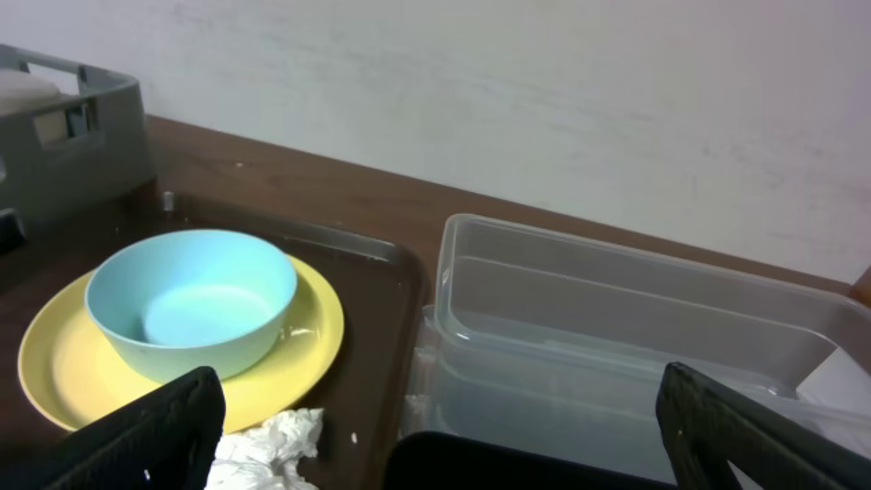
To centre the light blue bowl @ (188, 294) by trimming the frame, which side should I trim, left or right?
=> right
Would a gripper nudging the round yellow plate @ (79, 383) straight to the image's vertical midline push it left or right?
=> right
